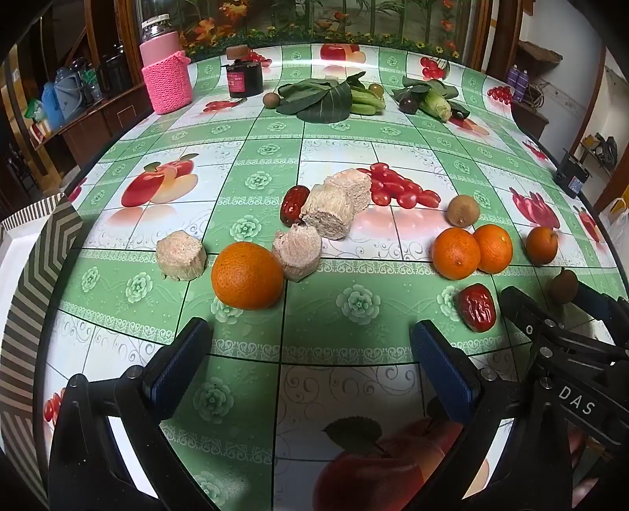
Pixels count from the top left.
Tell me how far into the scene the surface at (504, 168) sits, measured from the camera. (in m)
Roughly 0.219 metres.
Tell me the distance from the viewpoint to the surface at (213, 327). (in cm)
I'd estimate 11.4 centimetres.
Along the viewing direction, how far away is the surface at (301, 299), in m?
0.125 metres or so.
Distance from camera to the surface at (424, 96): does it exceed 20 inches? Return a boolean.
False
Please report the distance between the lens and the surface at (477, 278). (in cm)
The surface at (477, 278) sits about 13.2 centimetres away.
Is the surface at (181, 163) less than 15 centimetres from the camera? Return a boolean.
False
